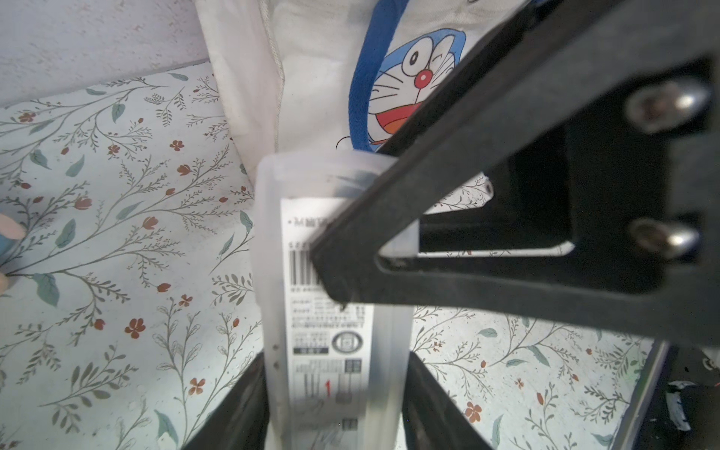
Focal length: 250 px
> For the next grasp on the blue strap handle seen at 383,36, shift left or shift right?
right
> how much up/down does the arm need to go, in the end effector's frame, to face the blue strap handle seen at 383,36 straight on
up by 4.4 inches
> Would a 3 inches advance of the TCP along its approach vector fall short of the blue strap handle seen at 383,36?
yes
> sideways and vertical correction to aim the gripper at the paper barcode label seen at 328,332?
left by 0.2 inches, up by 1.2 inches
